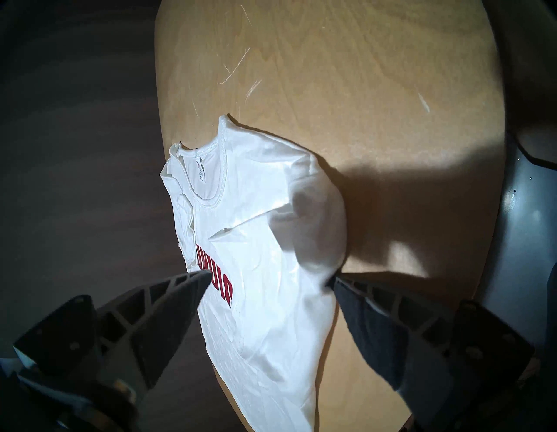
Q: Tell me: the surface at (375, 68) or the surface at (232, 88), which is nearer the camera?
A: surface at (375, 68)
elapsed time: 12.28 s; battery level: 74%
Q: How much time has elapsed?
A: 12.28 s
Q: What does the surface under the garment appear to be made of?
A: It looks like light-coloured wood.
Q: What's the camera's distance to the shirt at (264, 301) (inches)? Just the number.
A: 7.2
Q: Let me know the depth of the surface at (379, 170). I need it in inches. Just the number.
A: 3.3
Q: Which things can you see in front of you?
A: I can see a white shirt with red lettering, a wooden table and my two dark gripper fingers.
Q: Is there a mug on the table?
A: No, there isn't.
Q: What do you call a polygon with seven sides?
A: A polygon with seven sides is called a heptagon.
